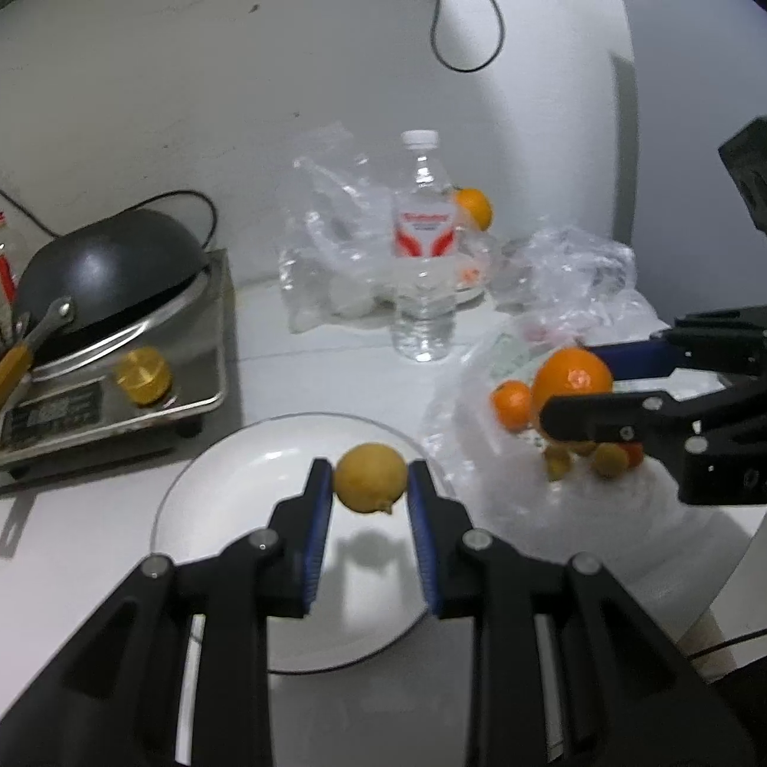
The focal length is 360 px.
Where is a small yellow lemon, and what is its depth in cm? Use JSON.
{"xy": [371, 479], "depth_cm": 11.0}
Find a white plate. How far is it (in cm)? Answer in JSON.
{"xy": [228, 502], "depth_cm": 21.9}
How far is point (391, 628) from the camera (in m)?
0.140
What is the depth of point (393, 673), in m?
0.135
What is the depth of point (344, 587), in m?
0.174
